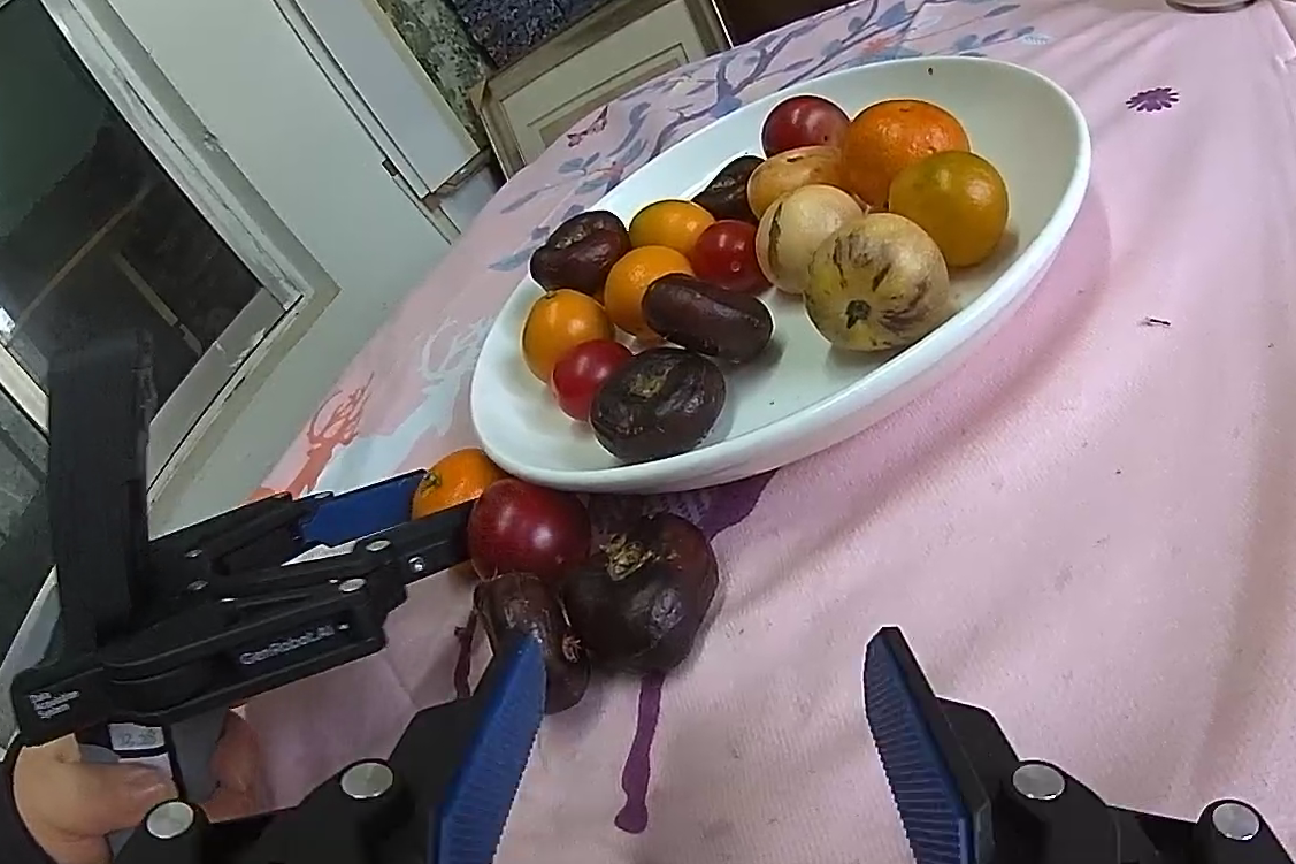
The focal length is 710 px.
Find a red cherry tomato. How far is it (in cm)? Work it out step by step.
Position in the image: (590, 362)
Edge pixels: (561, 406), (608, 339)
Size in pixels = √((608 - 561)² + (406 - 339)²) = 82 px
Real size ≈ 2.9 cm
Distance from the camera = focal length × real size / size in pixels = 710 × 2.9 / 82 = 25.1 cm
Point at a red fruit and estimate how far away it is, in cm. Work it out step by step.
Position in the image: (533, 529)
Edge pixels: (468, 527), (589, 533)
Size in pixels = √((589 - 468)² + (533 - 527)²) = 121 px
Real size ≈ 3.8 cm
Distance from the camera = focal length × real size / size in pixels = 710 × 3.8 / 121 = 22.3 cm
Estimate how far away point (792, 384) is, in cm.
21.8
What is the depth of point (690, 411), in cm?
20.6
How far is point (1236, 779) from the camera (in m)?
0.089
